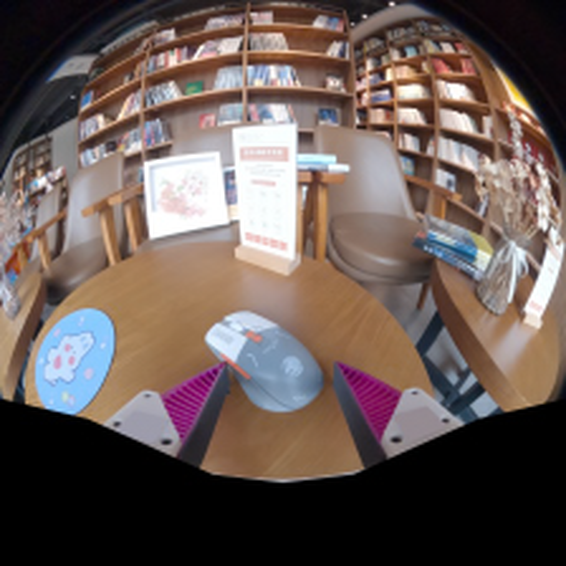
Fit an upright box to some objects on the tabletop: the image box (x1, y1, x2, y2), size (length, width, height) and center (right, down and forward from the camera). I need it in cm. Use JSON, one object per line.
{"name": "gray computer mouse", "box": [205, 311, 323, 412], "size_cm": [11.8, 6.1, 3.4], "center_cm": [-1.9, 7.0, 19.5]}

